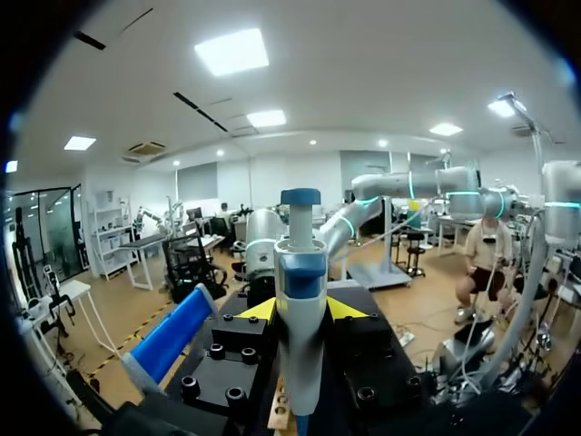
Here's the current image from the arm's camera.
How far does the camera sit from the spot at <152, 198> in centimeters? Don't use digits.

four hundred forty-seven centimetres

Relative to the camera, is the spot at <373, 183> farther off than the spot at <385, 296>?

nope

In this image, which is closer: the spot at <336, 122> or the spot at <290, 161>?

the spot at <336, 122>

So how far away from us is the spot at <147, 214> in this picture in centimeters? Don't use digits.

two hundred fourteen centimetres

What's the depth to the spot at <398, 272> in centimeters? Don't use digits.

two hundred forty-six centimetres

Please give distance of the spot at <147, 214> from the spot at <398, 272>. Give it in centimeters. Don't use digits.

three hundred seventy-two centimetres

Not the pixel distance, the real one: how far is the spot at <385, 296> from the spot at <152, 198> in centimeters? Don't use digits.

six hundred twelve centimetres

